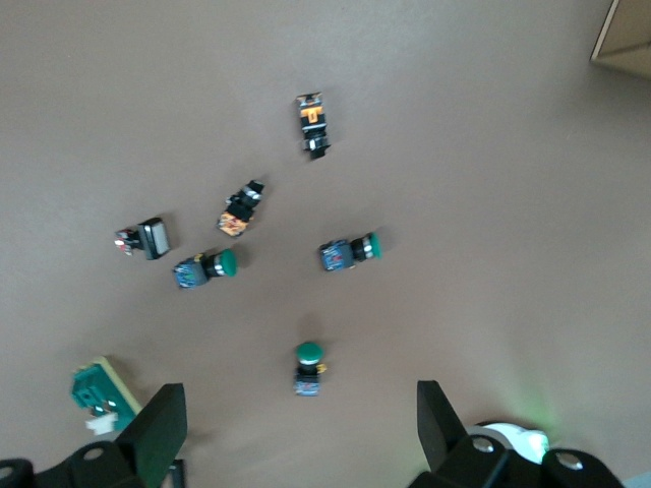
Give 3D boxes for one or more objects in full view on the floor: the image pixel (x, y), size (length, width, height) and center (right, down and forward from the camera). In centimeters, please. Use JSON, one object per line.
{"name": "small toy robot", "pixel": [312, 117], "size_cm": [7.4, 3.1, 3.5], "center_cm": [-1.5, -14.5, 48.5]}
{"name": "small toy robot", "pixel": [238, 214], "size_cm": [7.8, 3.6, 2.9], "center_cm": [-10.9, -5.0, 51.5]}
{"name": "small toy robot", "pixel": [151, 237], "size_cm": [6.7, 4.8, 3.3], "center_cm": [-24.3, -1.0, 52.0]}
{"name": "small toy robot", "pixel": [192, 272], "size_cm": [8.2, 3.8, 3.3], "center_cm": [-16.1, 3.2, 53.6]}
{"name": "small toy robot", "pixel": [339, 254], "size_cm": [8.2, 3.7, 2.9], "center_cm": [3.4, 1.0, 54.0]}
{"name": "small toy robot", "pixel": [308, 370], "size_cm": [8.0, 4.3, 3.1], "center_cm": [-2.3, 18.6, 59.3]}

